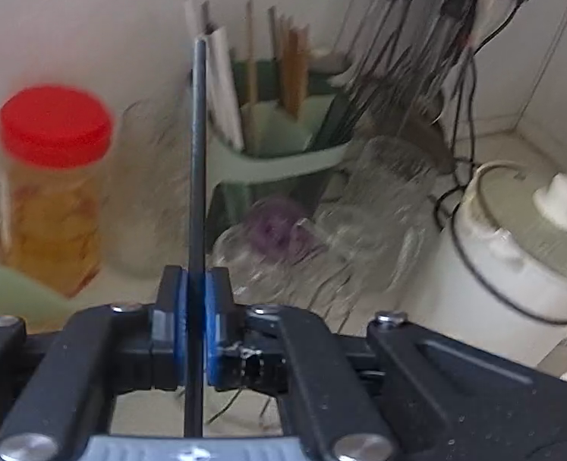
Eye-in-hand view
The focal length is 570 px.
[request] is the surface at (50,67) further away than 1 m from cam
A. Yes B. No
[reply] B. No
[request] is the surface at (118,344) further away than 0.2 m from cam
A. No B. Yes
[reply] A. No
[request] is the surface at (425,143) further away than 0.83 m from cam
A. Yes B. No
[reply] B. No
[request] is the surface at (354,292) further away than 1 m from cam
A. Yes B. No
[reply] B. No
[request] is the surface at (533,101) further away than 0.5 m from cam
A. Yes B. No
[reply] A. Yes
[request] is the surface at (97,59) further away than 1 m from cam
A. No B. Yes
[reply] A. No
